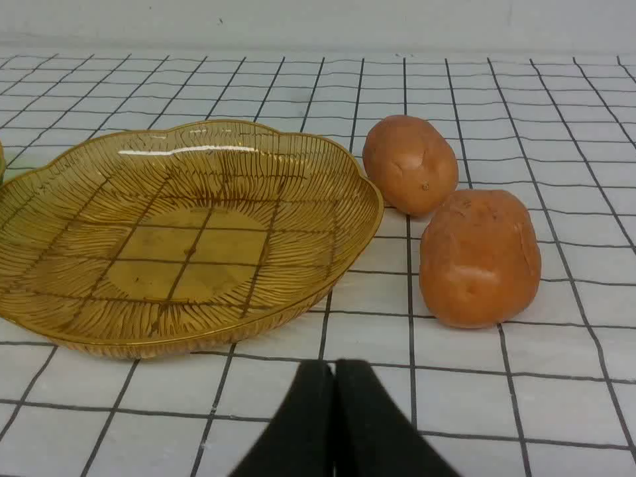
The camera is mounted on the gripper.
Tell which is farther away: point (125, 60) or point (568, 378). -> point (125, 60)
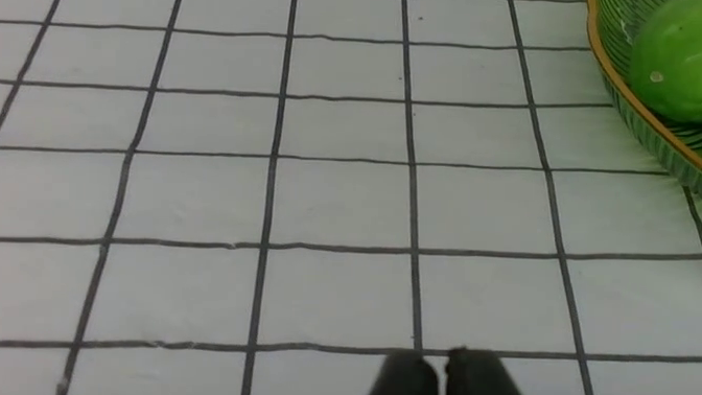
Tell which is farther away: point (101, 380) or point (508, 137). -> point (508, 137)
